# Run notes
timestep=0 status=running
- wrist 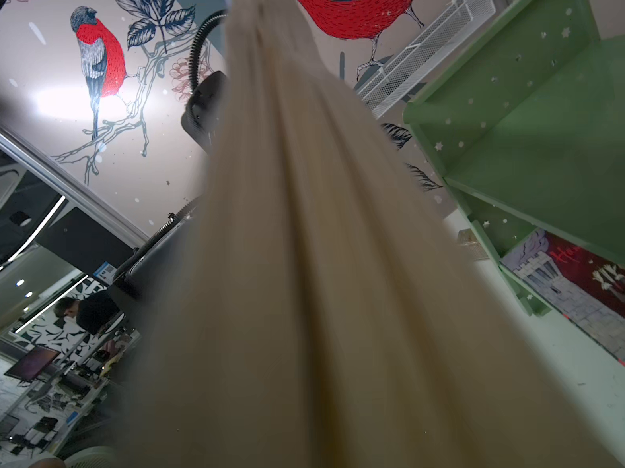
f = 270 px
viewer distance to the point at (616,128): 16.9 centimetres.
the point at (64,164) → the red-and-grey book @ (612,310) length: 100.8 centimetres.
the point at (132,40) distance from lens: 59.6 centimetres.
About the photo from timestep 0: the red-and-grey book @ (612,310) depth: 22.2 centimetres.
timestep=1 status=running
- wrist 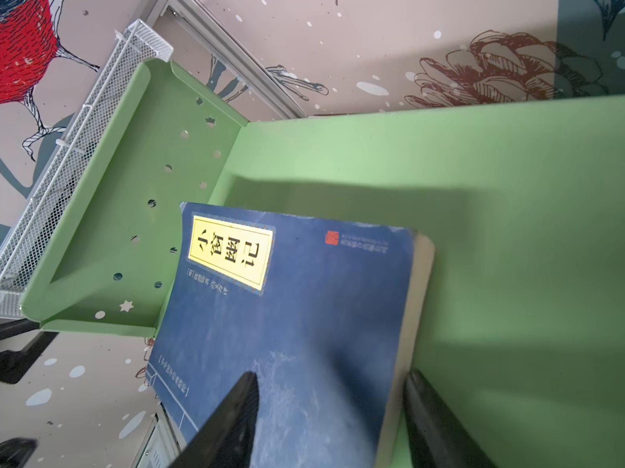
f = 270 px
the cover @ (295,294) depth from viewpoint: 13.0 centimetres.
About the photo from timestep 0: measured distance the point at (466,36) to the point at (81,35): 79.5 centimetres.
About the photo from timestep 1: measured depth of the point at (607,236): 7.3 centimetres.
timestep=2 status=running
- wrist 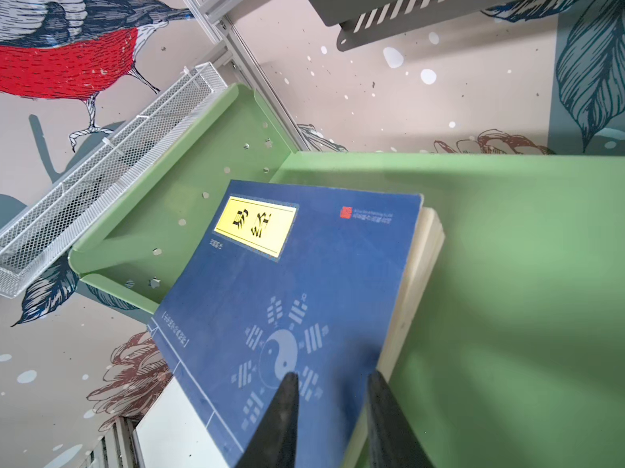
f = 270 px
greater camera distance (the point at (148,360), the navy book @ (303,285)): The point at (148,360).
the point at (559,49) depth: 27.1 centimetres.
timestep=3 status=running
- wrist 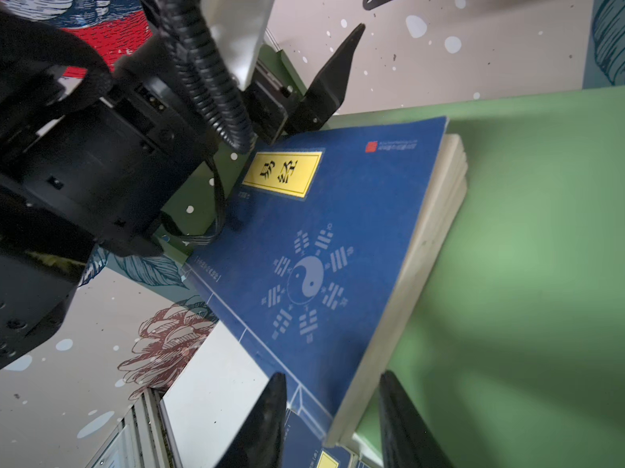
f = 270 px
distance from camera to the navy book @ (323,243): 14.1 centimetres.
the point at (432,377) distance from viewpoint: 10.2 centimetres.
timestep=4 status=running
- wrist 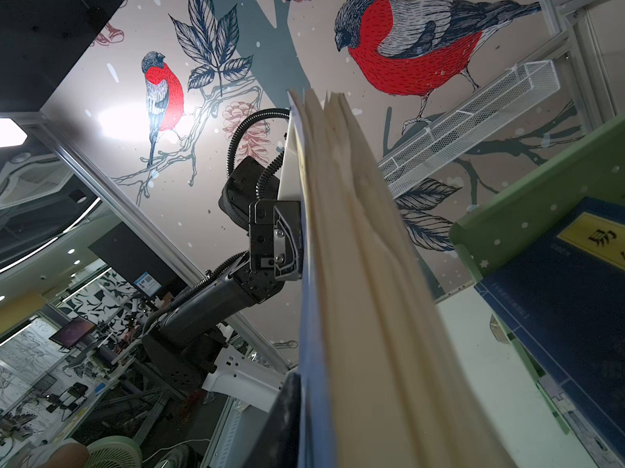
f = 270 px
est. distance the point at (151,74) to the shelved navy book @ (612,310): 82.7 centimetres.
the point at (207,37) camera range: 58.8 centimetres.
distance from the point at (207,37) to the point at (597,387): 76.4 centimetres.
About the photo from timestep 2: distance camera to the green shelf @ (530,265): 11.2 centimetres.
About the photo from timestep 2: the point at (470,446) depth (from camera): 9.3 centimetres.
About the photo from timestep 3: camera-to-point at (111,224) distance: 14.5 centimetres.
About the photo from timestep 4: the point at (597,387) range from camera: 15.3 centimetres.
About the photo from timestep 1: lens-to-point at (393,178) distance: 12.9 centimetres.
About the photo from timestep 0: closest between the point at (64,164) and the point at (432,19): The point at (432,19).
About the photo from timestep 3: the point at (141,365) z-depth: 64.9 centimetres.
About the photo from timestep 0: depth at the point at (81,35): 59.2 centimetres.
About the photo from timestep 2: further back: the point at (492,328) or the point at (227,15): The point at (227,15).
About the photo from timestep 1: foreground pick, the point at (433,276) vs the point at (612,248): The point at (612,248).
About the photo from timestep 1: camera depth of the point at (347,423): 9.9 centimetres.
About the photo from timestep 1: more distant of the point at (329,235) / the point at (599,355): The point at (329,235).
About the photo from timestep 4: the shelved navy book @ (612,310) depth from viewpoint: 17.0 centimetres.
